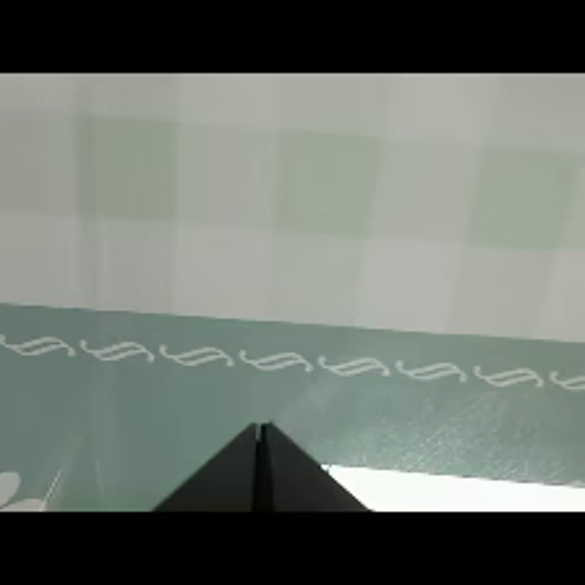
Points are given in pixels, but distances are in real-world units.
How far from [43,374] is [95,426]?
0.04 meters

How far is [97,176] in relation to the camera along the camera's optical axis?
0.856 feet

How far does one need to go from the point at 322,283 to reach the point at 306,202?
3.9cm

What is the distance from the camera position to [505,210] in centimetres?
26.8

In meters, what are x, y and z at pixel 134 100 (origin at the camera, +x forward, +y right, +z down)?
(0.248, -0.049, -0.093)

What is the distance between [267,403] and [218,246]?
0.284ft

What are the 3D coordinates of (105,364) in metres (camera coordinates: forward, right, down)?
(0.298, -0.074, 0.020)

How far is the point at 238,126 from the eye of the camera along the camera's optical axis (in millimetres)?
253

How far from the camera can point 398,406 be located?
309 millimetres

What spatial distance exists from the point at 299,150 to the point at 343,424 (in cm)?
14.1

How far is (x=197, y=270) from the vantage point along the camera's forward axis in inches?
10.96

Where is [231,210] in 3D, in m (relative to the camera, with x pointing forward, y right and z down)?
(0.267, -0.010, -0.051)

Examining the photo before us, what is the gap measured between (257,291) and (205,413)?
7.1 cm

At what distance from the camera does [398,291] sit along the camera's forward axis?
0.28 meters

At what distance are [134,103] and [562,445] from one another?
273 mm

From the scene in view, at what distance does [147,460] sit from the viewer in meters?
0.32

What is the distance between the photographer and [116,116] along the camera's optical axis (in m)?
0.25

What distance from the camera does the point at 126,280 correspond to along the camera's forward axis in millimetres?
280
